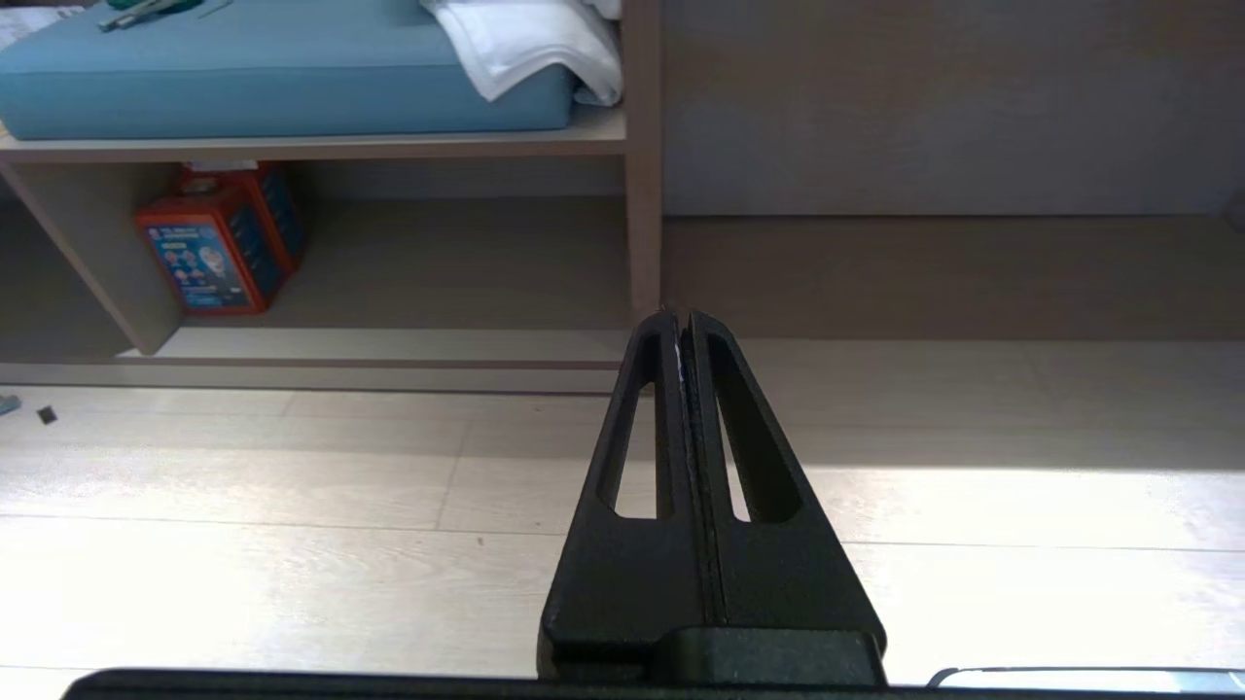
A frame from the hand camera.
Operator: Does the red box near [200, 227] measure less than 80 millimeters from side to side?
Robot: No.
Operator: Camera distance of the red box near [200, 227] (mm)?
Robot: 963
